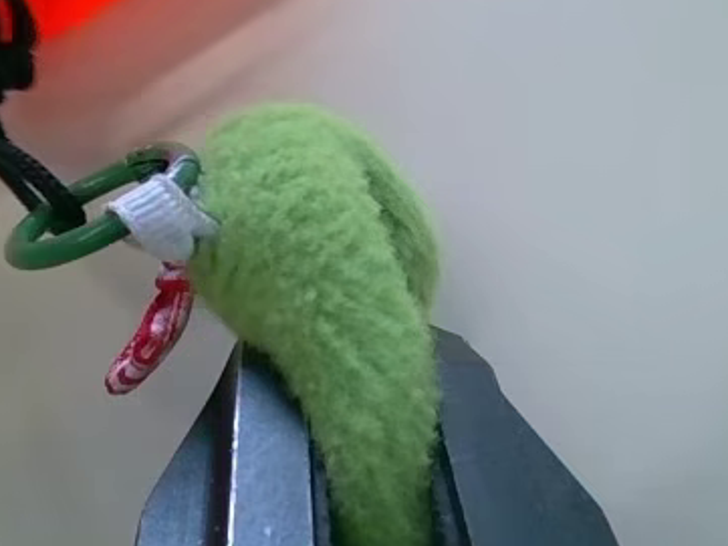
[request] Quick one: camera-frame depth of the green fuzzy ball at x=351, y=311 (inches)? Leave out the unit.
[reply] 2.8
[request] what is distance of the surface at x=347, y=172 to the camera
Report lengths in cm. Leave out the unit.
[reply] 8.1
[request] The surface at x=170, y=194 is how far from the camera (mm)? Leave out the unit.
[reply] 77
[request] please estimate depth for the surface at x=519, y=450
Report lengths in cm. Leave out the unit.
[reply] 6.8
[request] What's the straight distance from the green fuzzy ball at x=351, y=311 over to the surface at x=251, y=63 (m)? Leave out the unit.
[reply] 0.099
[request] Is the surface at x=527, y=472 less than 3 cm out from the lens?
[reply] No.
